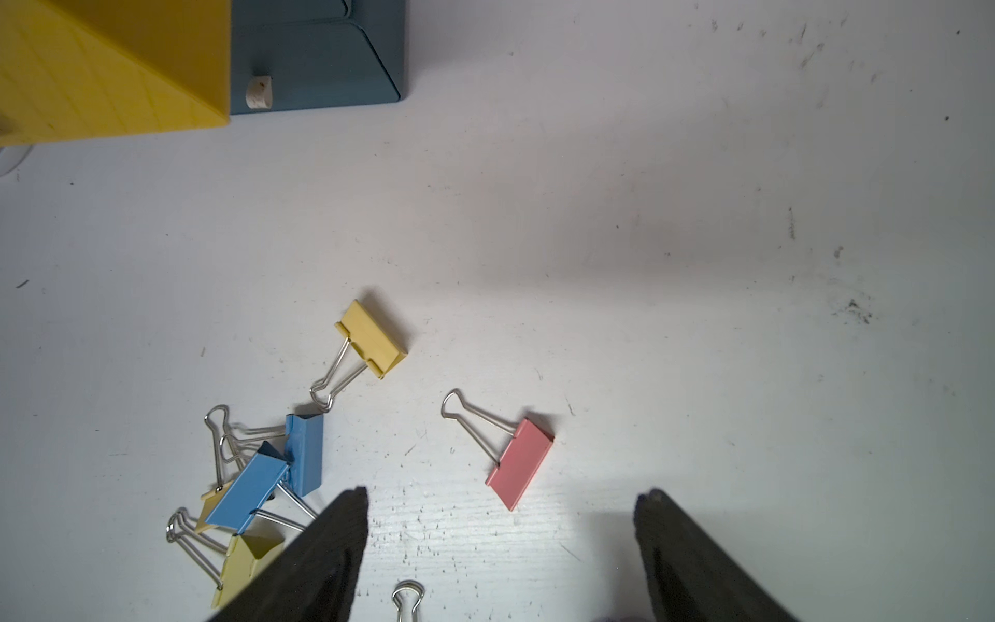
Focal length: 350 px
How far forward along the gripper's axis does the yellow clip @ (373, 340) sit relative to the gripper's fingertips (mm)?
151 mm
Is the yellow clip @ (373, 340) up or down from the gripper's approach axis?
Down
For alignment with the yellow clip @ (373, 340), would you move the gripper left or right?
Left
